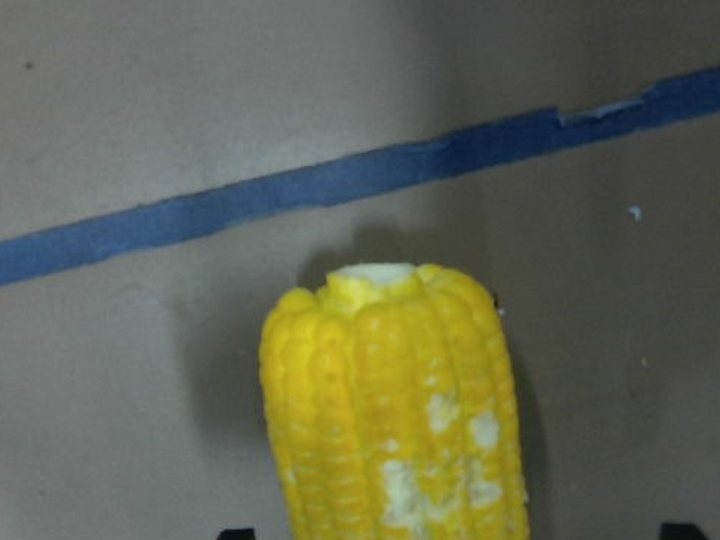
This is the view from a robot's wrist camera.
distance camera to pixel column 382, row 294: 129 mm
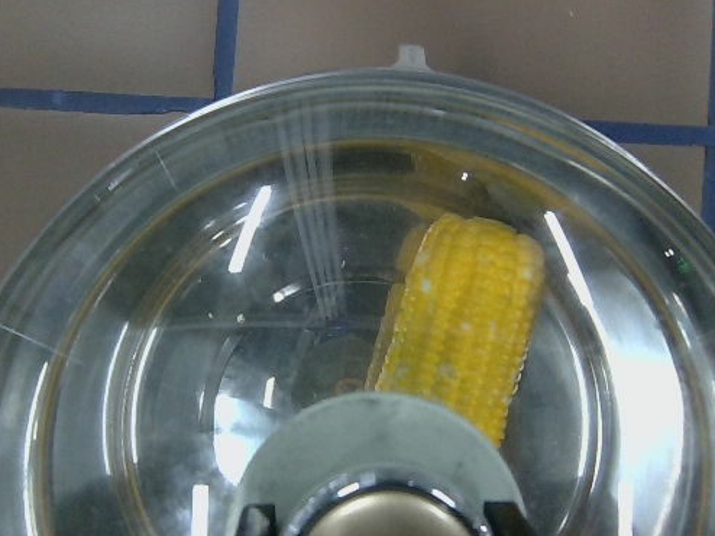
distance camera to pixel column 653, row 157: 335 mm
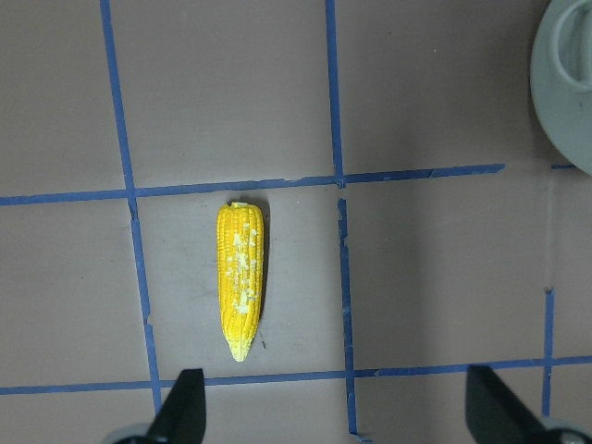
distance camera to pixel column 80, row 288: 509 mm
